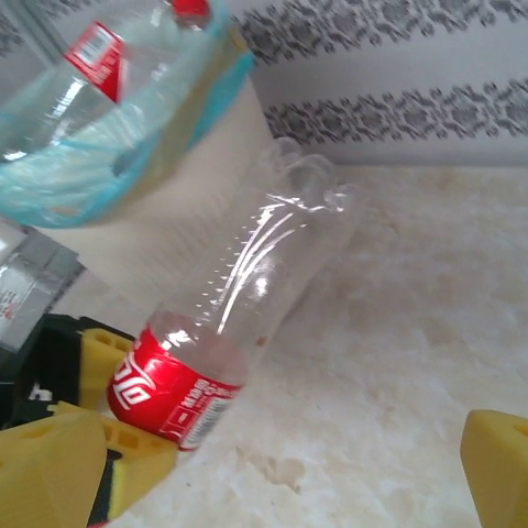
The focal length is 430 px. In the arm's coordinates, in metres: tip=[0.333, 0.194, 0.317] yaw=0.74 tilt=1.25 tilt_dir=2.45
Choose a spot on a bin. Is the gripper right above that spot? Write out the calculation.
Bin: pixel (183, 187)
Spot straight below the gripper: below the picture
Error right in the picture: about -0.113 m
Error up in the picture: about 0.243 m
Picture right, in the arm's axes = (cos(yaw), sin(yaw)) = (cos(0.74), sin(0.74)) = (0.738, 0.674)
Picture up, in the arm's axes = (-sin(yaw), cos(yaw)) = (-0.674, 0.738)
Move = error right * picture right + error up * picture up = -0.113 * (0.738, 0.674) + 0.243 * (-0.674, 0.738) = (-0.247, 0.103) m
New position = tip + move = (0.333, 0.194) + (-0.247, 0.103) = (0.086, 0.297) m
Length of the move = sqrt((-0.247)^2 + 0.103^2) = 0.268 m
Lined up (within 0.02 m)? 0.268 >= 0.02, so no
